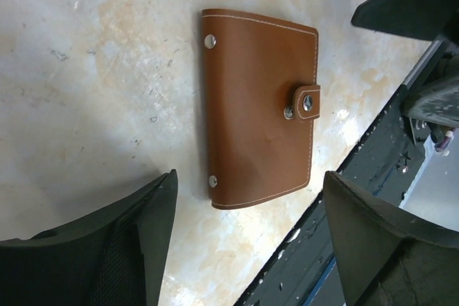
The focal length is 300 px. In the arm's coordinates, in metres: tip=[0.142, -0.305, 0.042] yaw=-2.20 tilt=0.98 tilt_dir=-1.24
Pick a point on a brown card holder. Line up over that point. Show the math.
Brown card holder: pixel (260, 50)
Where the gripper would land: (228, 172)
Offset right in the picture: about 0.020 m
Offset up in the picture: about 0.066 m
Picture right, in the arm's axes = (cos(yaw), sin(yaw)) = (cos(-2.20), sin(-2.20)) = (-0.589, -0.808)
Picture up, in the arm's axes = (-sin(yaw), cos(yaw)) = (0.808, -0.589)
Move = offset right * picture right + offset up * picture up = 0.020 * (-0.589, -0.808) + 0.066 * (0.808, -0.589) = (0.042, -0.055) m
Target = tip + move = (0.142, -0.305) + (0.042, -0.055) = (0.184, -0.360) m
Distance to move = sqrt(0.042^2 + (-0.055)^2) = 0.069 m
Lined up already (within 0.02 m)? 0.069 >= 0.02, so no
